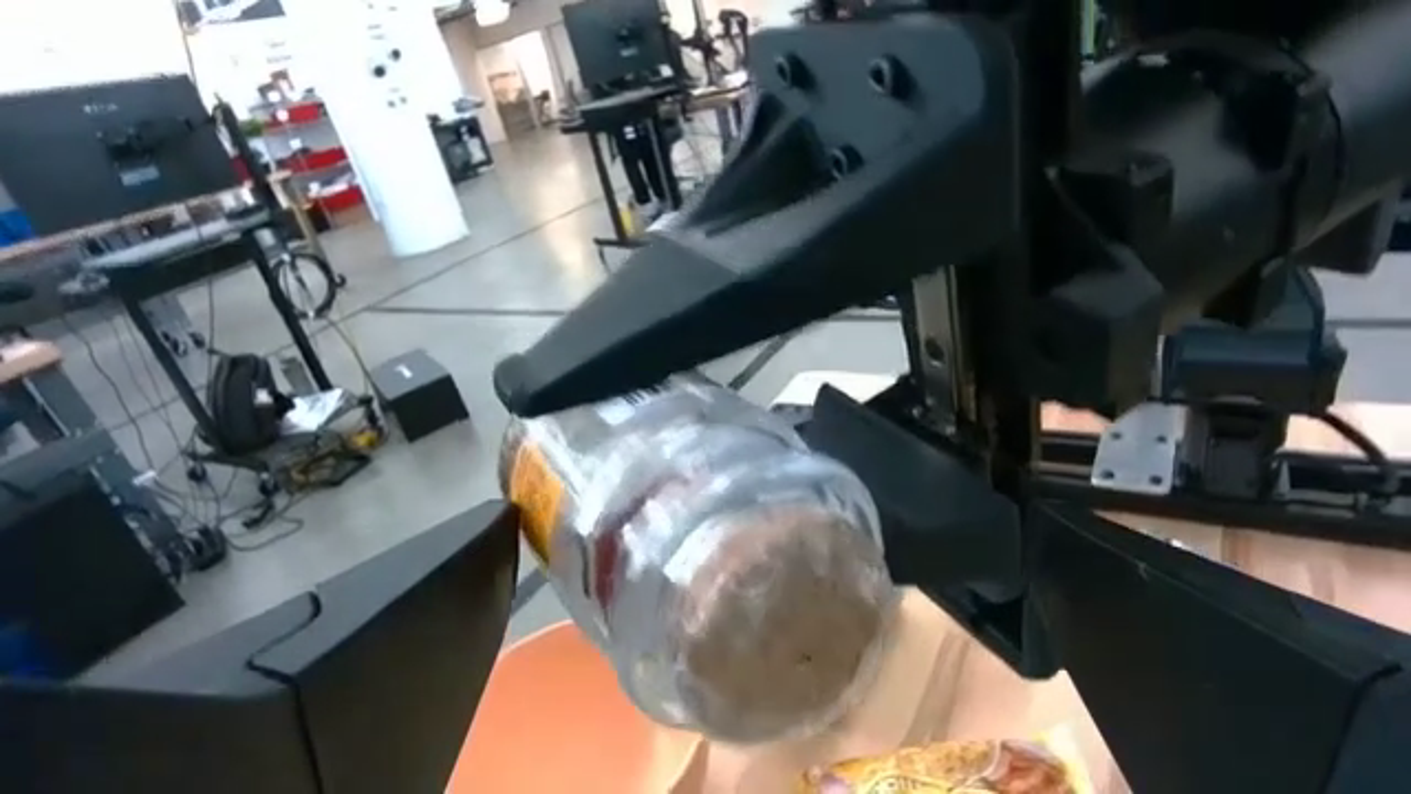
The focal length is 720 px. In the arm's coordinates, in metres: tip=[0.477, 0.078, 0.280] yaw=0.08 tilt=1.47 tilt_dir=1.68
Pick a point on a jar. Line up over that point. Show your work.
Jar: pixel (706, 561)
Spot straight below the gripper: (777, 528)
Gap right in the picture ≈ -0.006 m
Gap up in the picture ≈ -0.030 m
Picture right, in the arm's axes = (cos(yaw), sin(yaw)) = (cos(0.08), sin(0.08)) = (0.997, 0.080)
Picture up, in the arm's axes = (-sin(yaw), cos(yaw)) = (-0.080, 0.997)
Move = gap right × picture right + gap up × picture up = -0.006 × (0.997, 0.080) + (-0.030) × (-0.080, 0.997) = (-0.004, -0.030) m
Goal = tip + move = (0.477, 0.078) + (-0.004, -0.030) = (0.473, 0.048) m
Distance to move = √((-0.004)² + (-0.030)²) = 0.030 m
Lined up to begin with (within 0.02 m)? 0.030 ≥ 0.02, so no
